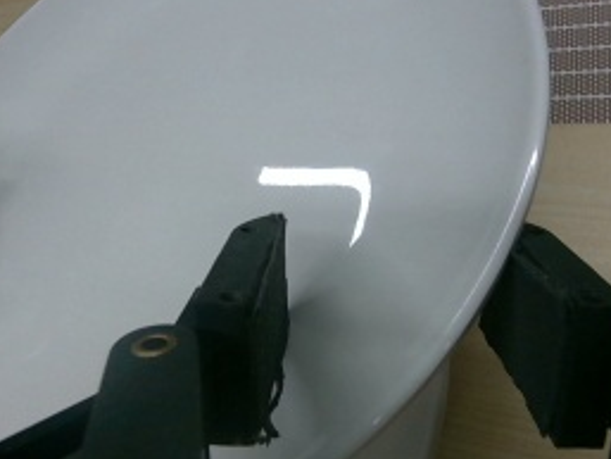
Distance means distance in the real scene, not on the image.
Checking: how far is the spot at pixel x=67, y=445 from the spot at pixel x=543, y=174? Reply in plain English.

Straight-line distance, the spot at pixel x=67, y=445 to the spot at pixel x=543, y=174: 164 millimetres.

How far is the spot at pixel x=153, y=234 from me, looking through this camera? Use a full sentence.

Relative to the camera, the spot at pixel x=153, y=234 sits at a depth of 140 millimetres.

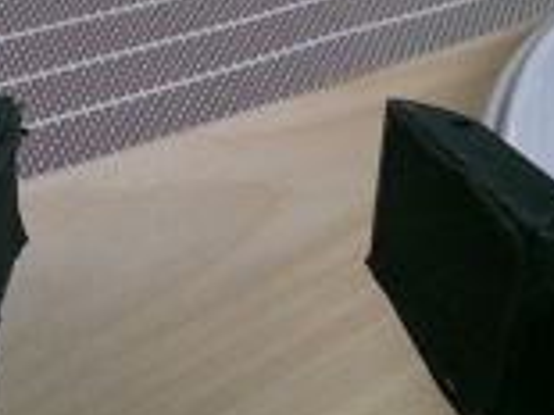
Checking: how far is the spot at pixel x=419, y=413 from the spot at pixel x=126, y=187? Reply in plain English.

Straight-line distance, the spot at pixel x=419, y=413 to the spot at pixel x=126, y=187: 78 millimetres.

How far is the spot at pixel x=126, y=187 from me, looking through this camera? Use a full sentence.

Relative to the camera, the spot at pixel x=126, y=187 sits at a depth of 173 millimetres.

